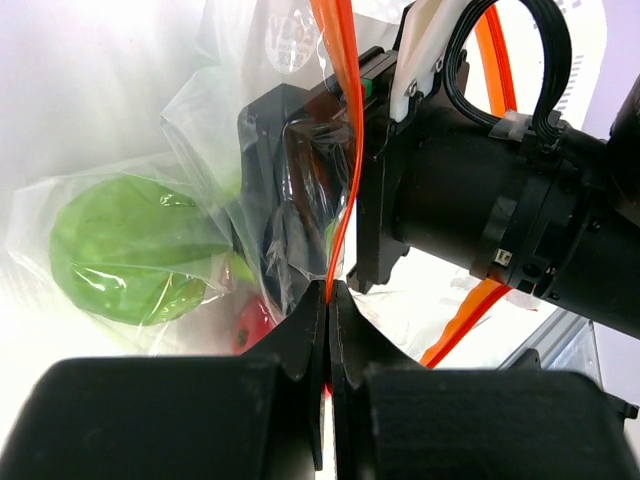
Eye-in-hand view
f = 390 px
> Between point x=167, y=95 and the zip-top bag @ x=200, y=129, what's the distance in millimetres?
28mm.
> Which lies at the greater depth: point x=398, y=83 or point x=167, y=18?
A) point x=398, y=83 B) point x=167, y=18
B
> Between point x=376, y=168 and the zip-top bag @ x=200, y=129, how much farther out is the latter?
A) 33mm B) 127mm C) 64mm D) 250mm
B
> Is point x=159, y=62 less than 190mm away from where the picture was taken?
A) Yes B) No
B
